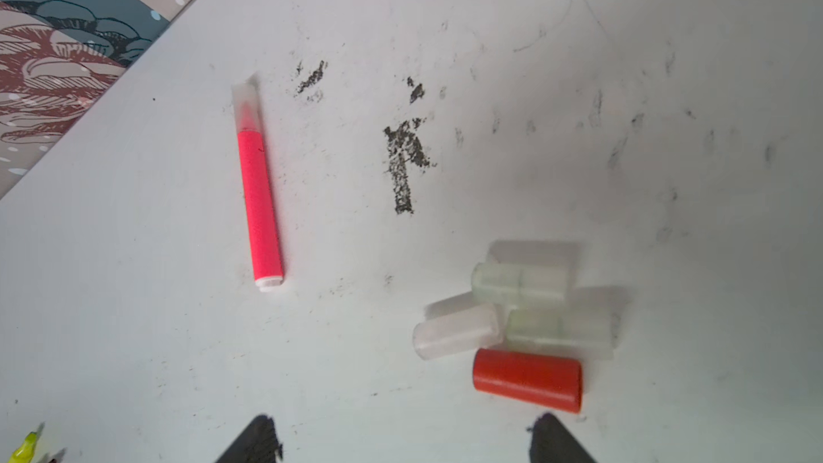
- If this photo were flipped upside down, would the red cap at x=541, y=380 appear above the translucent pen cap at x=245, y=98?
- Yes.
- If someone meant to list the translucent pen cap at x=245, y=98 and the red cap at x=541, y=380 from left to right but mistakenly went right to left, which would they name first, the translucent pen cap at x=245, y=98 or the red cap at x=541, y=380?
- The red cap.
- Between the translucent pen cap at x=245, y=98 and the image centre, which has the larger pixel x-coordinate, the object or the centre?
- The centre.
